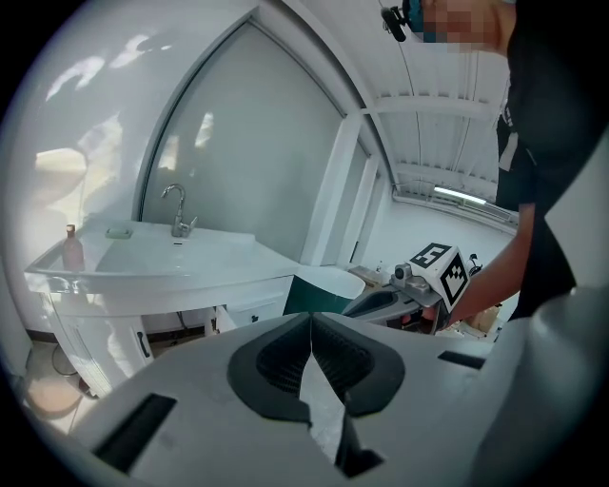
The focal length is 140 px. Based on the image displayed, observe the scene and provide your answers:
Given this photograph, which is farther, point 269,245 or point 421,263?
point 269,245

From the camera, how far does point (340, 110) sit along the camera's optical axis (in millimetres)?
1529

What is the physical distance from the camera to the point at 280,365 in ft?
0.22

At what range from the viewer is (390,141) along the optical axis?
2257mm

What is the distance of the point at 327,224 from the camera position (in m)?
1.72

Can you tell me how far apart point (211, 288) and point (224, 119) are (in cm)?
104.7

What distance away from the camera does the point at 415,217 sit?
3.67m

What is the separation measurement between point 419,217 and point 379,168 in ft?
6.80

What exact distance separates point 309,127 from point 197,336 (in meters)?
2.00

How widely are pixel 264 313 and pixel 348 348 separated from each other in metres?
0.65

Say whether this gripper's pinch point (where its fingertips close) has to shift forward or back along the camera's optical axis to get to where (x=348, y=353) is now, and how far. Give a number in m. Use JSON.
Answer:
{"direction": "back", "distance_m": 0.043}

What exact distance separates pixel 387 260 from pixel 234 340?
15.115ft

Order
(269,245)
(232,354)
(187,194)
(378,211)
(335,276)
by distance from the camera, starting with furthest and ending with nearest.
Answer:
(378,211)
(335,276)
(269,245)
(187,194)
(232,354)

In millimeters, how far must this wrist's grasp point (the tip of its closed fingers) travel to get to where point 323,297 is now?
798

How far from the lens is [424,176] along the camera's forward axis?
2.54 m

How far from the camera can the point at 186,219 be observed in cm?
73.5

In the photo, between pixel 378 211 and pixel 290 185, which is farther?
pixel 378 211

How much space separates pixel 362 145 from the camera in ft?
7.43

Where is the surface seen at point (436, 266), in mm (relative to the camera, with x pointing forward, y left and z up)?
(160, -182, -35)

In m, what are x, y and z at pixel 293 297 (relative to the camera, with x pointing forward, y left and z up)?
(0.937, 0.088, -0.375)

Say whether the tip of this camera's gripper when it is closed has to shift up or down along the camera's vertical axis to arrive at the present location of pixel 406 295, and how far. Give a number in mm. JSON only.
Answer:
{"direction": "down", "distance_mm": 23}

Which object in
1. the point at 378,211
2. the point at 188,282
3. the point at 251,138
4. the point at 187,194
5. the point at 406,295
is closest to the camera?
the point at 406,295

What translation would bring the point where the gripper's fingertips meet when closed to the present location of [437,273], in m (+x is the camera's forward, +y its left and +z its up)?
(0.040, -0.166, 0.012)

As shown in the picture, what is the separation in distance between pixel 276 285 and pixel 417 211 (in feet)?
15.52

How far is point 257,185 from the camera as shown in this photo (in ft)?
3.48

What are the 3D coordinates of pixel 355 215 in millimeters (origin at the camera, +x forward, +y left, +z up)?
(2523, -893, 492)
